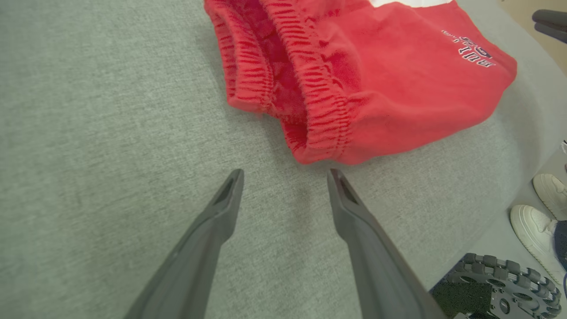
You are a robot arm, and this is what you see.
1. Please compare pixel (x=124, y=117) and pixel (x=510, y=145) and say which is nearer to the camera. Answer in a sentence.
Pretty sure it's pixel (x=124, y=117).
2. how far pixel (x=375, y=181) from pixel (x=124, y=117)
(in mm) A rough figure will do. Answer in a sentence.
It's about 142 mm.
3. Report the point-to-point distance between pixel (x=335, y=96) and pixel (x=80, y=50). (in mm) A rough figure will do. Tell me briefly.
Around 137 mm.
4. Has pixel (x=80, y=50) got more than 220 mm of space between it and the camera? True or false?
False.
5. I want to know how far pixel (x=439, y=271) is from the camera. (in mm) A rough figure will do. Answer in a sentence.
The depth is 132 mm.
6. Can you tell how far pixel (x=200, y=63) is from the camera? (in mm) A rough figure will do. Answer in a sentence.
Its depth is about 125 mm.
